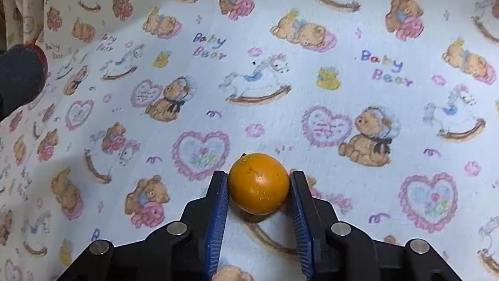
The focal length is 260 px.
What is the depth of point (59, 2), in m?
0.244
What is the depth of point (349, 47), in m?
0.174
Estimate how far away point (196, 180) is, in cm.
14.1
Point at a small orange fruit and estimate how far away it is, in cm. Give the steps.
Location: (257, 180)
Endpoints: (236, 161), (280, 205)
Span in pixels = sqrt((280 - 236)^2 + (205 - 161)^2) = 62 px
Real span ≈ 2.9 cm
Distance from the camera = focal length * real span / span in pixels = 260 * 2.9 / 62 = 12.2 cm
